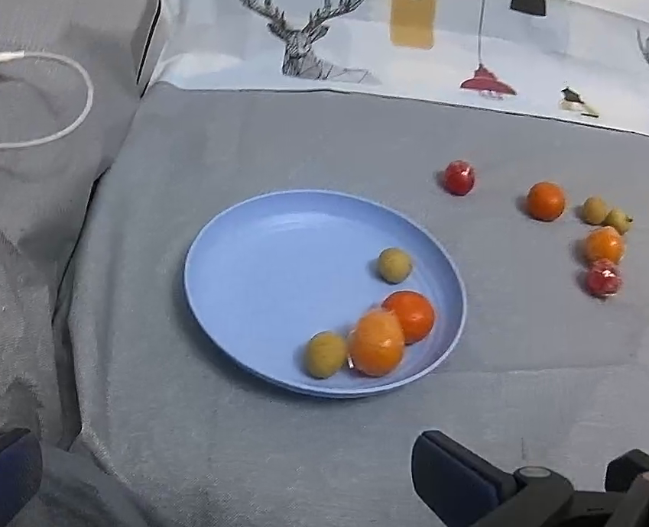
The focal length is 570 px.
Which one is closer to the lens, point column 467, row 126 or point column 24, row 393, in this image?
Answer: The closer one is point column 24, row 393.
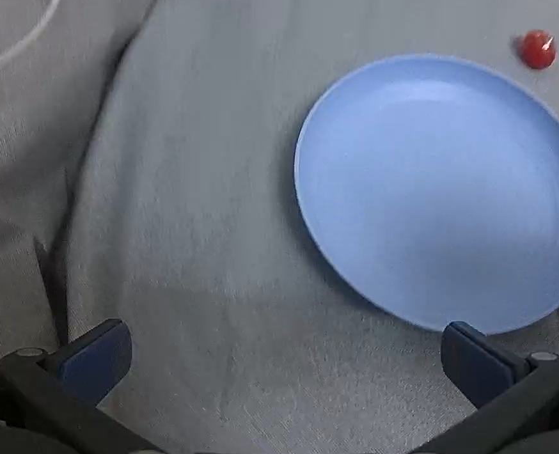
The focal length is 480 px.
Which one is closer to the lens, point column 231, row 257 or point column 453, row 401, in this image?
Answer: The closer one is point column 453, row 401.
